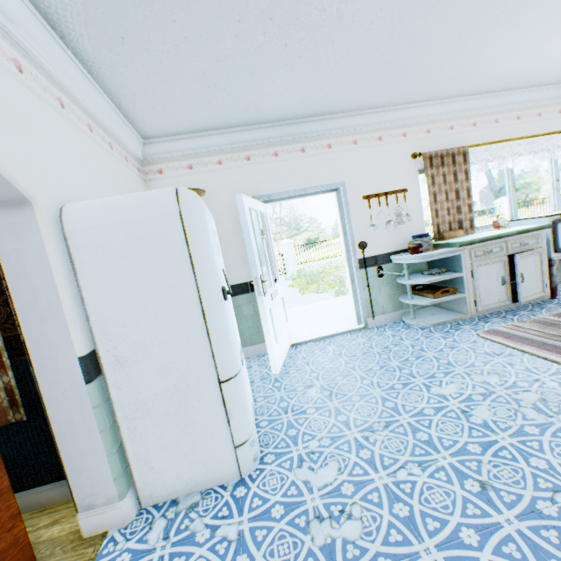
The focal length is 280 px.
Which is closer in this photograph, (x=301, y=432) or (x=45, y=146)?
(x=45, y=146)

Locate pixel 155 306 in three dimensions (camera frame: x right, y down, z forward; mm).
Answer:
(-791, 164, 1777)

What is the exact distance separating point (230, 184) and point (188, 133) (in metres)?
0.81

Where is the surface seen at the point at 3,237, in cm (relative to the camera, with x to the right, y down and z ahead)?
(-152, -23, 154)

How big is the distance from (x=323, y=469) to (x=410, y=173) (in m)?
4.19

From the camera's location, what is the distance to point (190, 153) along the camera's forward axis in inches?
150

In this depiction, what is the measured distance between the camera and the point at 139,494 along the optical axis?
187 cm

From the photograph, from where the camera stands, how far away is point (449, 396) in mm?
2410

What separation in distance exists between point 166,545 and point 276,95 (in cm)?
397

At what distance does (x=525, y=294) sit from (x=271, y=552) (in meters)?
4.45

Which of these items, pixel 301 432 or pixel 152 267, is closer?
pixel 152 267

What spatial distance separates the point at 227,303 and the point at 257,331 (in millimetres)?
2252

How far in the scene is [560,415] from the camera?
6.46ft

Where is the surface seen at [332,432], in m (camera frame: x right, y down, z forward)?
(0.42, 1.22, 2.25)

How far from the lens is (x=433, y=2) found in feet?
7.36

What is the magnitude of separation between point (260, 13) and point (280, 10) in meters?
0.14

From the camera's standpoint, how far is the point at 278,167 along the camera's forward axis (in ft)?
13.3

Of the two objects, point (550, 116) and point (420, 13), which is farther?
point (550, 116)

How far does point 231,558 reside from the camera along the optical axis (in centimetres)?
146

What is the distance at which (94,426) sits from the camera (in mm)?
1699

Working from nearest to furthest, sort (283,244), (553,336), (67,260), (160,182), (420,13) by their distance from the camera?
(67,260) < (420,13) < (553,336) < (160,182) < (283,244)

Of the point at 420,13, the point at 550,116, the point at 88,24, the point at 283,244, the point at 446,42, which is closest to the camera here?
the point at 88,24

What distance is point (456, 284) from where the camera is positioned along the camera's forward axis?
3.99 m
